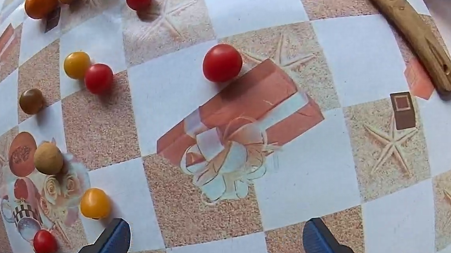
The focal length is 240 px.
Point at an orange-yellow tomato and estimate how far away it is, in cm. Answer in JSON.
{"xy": [95, 203], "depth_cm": 14.3}
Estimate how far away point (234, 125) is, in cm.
14.5
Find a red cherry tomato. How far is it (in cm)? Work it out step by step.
Position in the image: (222, 62)
Edges: (203, 57), (240, 70)
Size in pixels = √((240 − 203)² + (70 − 57)²) = 39 px
True size ≈ 2.2 cm
Distance from the camera = focal length × true size / size in pixels = 240 × 2.2 / 39 = 13.5 cm
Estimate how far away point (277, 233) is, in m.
0.142
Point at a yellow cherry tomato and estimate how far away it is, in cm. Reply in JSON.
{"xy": [77, 64], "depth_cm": 14.4}
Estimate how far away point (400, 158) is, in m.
0.128
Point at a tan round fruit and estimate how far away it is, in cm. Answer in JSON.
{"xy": [48, 158], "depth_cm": 14.6}
